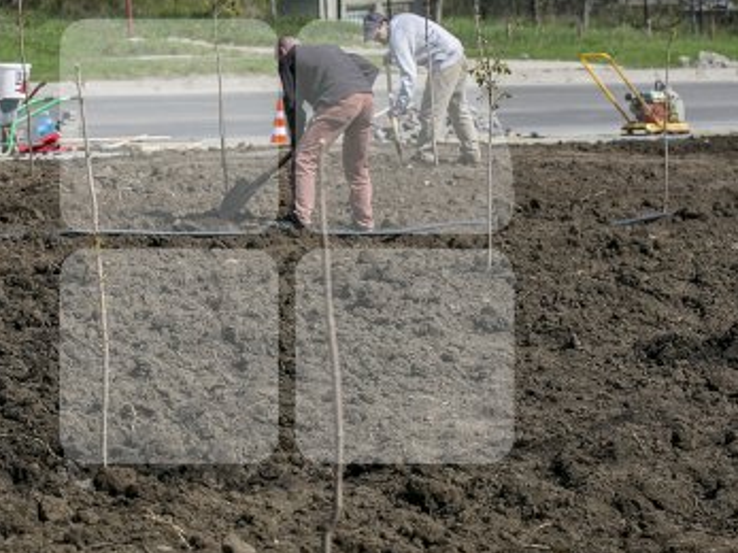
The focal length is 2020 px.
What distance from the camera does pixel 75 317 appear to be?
9.65 m

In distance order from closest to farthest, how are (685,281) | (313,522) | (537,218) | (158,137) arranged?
(313,522) → (685,281) → (537,218) → (158,137)

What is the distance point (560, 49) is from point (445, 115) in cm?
1737

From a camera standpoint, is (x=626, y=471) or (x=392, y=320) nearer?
(x=626, y=471)

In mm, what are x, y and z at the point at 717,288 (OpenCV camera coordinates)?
(1863, 62, 10915)

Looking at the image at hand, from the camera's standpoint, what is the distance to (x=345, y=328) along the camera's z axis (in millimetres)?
9493

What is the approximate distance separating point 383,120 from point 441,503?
888 cm

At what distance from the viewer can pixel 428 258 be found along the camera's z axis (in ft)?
36.6

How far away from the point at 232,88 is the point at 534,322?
15987mm

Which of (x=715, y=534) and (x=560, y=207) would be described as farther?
(x=560, y=207)

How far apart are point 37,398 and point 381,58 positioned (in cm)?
833

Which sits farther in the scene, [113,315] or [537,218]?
[537,218]

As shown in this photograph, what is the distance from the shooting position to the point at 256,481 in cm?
737

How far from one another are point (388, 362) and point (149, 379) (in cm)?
109

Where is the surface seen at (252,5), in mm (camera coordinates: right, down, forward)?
(-2359, -5473, 40724)

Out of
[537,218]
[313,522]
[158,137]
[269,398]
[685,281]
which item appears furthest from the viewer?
[158,137]

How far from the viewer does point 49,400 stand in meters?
8.26

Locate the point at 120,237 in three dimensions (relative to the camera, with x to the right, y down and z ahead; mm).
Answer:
(-1417, -224, 11489)

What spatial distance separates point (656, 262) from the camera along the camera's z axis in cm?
1146

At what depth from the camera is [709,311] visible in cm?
1040

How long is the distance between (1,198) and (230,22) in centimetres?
1289

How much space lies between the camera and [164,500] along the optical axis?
702 cm

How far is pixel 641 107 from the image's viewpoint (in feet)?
63.5
